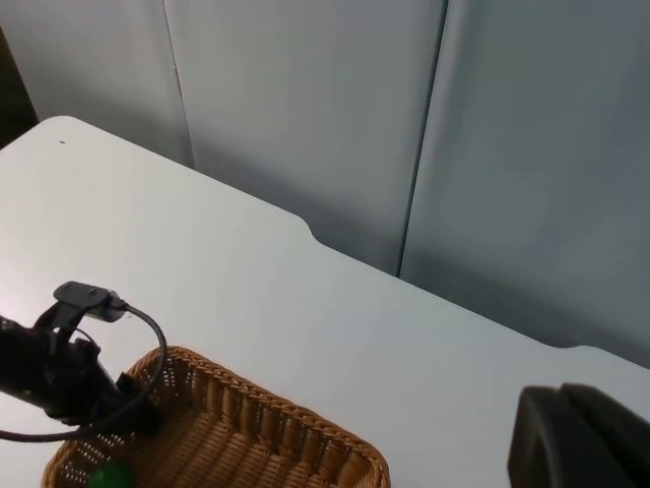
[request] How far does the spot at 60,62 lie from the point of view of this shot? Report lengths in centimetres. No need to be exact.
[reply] The spot at 60,62 sits about 109 centimetres away.
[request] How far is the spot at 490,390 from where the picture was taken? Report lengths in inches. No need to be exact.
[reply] I'd say 29 inches.
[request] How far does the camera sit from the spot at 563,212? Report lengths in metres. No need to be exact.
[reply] Looks like 0.71 metres.
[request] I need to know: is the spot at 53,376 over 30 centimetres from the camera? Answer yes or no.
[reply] yes
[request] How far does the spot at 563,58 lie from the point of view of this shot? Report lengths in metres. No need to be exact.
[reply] That's 0.59 metres.
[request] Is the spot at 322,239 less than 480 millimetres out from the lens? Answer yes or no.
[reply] no
